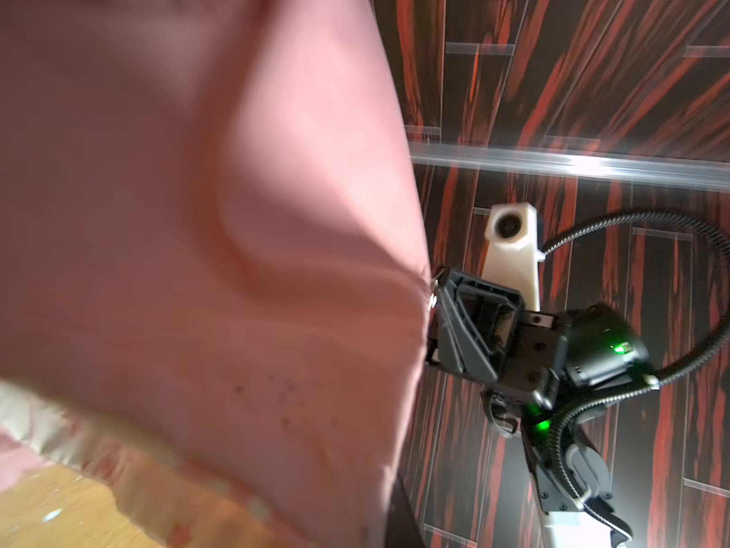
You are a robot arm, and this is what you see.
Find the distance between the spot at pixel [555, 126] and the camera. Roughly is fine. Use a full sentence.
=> The z-distance from the camera to the spot at pixel [555, 126] is 65 cm.
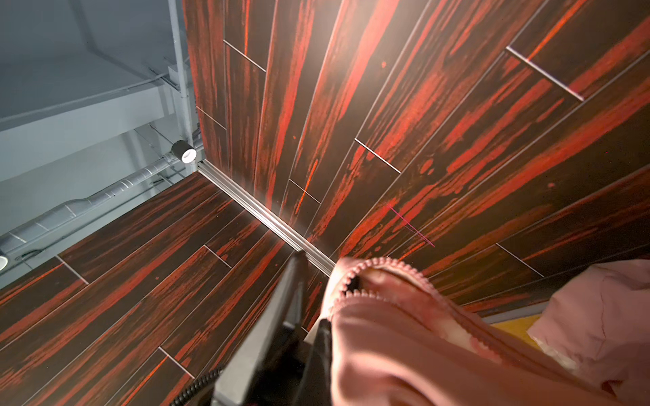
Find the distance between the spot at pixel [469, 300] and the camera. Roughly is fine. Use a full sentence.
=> The z-distance from the camera to the spot at pixel [469, 300] is 57 cm.
